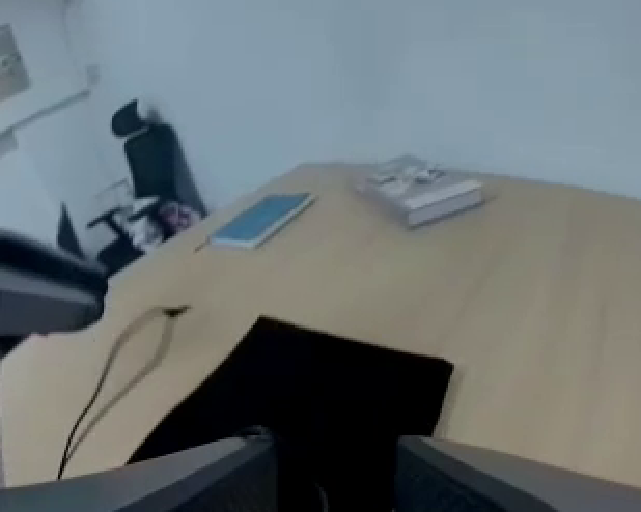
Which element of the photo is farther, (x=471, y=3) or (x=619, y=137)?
(x=471, y=3)

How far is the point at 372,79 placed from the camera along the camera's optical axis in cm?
72.9

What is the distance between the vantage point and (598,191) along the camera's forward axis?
1.614 ft

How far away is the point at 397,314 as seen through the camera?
35.9 centimetres

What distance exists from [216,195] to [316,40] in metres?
1.076

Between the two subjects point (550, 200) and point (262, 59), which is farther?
point (262, 59)

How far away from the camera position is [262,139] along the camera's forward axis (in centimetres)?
114.3

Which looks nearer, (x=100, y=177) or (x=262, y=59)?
(x=262, y=59)

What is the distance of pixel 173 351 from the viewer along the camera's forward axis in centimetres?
39.0

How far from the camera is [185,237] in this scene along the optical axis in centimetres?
71.1

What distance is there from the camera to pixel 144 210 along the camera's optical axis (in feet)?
5.072

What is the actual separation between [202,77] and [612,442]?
153.6 centimetres

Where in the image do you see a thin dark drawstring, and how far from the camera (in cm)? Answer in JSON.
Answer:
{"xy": [96, 384], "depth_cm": 36.3}

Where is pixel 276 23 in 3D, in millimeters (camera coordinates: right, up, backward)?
(-133, 680, -809)

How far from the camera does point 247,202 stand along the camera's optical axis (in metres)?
0.811

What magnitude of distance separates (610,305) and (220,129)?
1.405 m

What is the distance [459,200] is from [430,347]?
320 millimetres

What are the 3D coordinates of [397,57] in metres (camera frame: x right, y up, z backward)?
(0.171, 0.465, -0.652)
